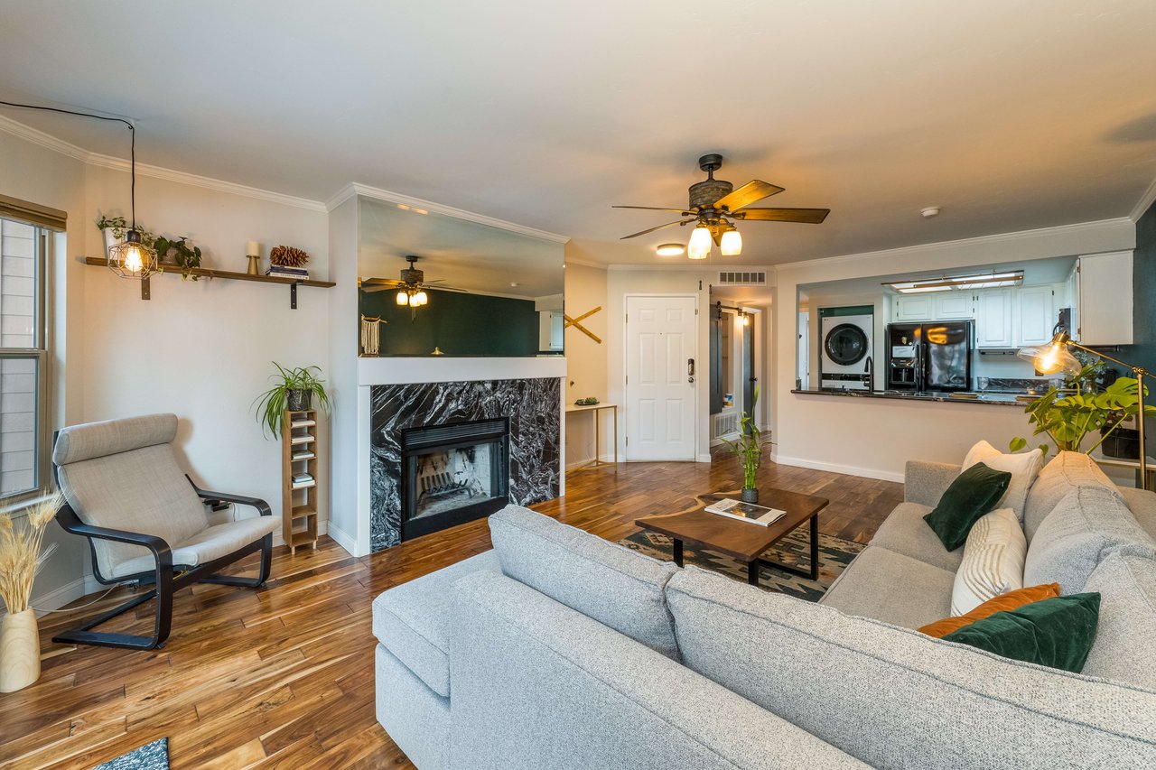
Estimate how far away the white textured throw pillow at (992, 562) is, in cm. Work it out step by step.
Endpoints: (1011, 509), (951, 614)
Physical span ~ 40.3 cm
Span in pixels = sqrt((1011 - 951)**2 + (614 - 509)**2) = 121 px
Focal length ~ 480 px
Depth = focal length * physical span / span in pixels = 480 * 40.3 / 121 = 159.9 cm
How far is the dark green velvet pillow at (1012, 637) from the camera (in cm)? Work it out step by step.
Endpoints: (943, 638), (1083, 668)
Physical span ~ 26.4 cm
Span in pixels = sqrt((1083 - 943)**2 + (668 - 638)**2) = 143 px
Depth = focal length * physical span / span in pixels = 480 * 26.4 / 143 = 88.6 cm
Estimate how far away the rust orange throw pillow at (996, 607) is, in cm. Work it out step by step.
Endpoints: (922, 633), (1059, 585)
Physical span ~ 34.0 cm
Span in pixels = sqrt((1059 - 922)**2 + (633 - 585)**2) = 145 px
Depth = focal length * physical span / span in pixels = 480 * 34.0 / 145 = 112.6 cm
